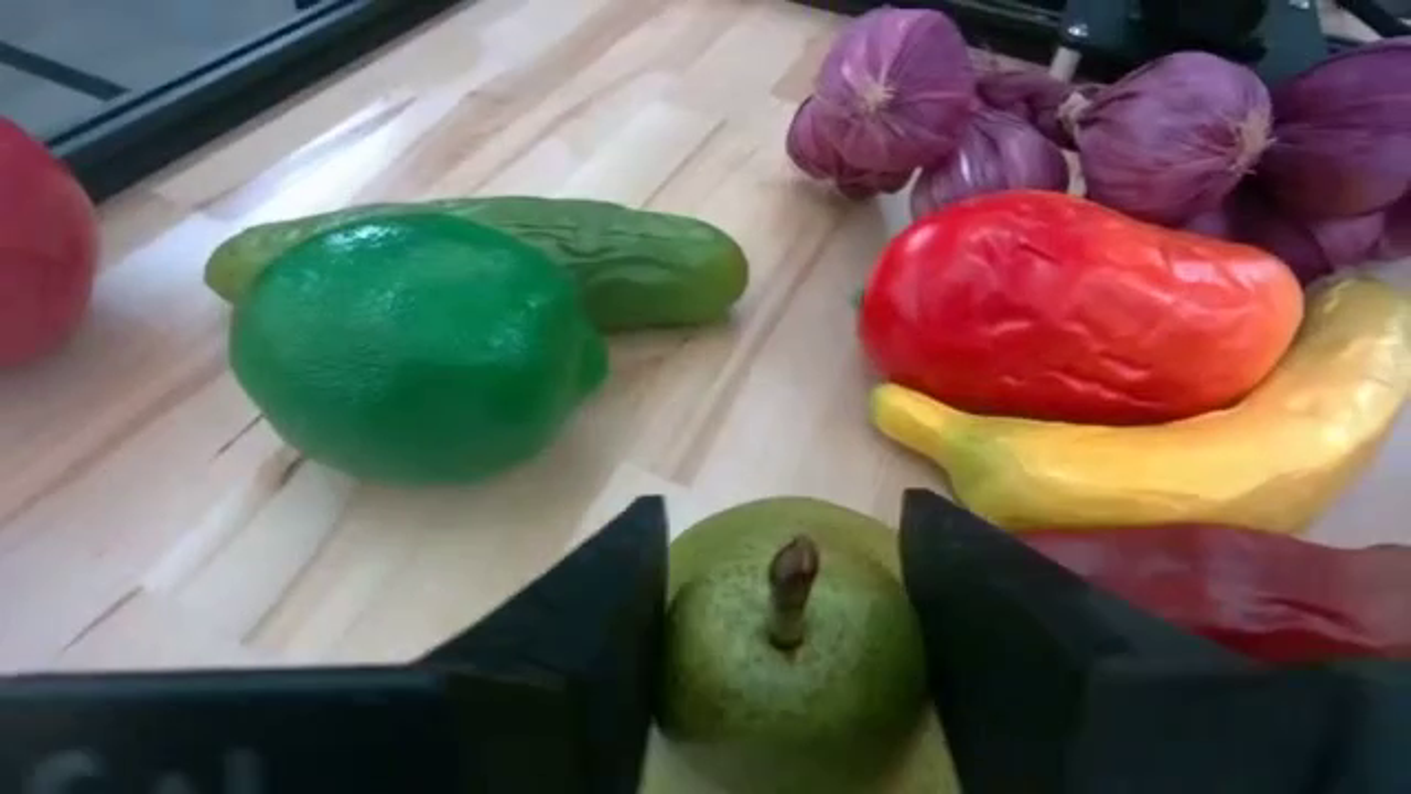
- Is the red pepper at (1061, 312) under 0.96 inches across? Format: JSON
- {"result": false}
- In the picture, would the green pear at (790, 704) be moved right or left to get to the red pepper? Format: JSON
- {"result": "right"}
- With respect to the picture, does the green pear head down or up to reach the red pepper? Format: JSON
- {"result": "up"}
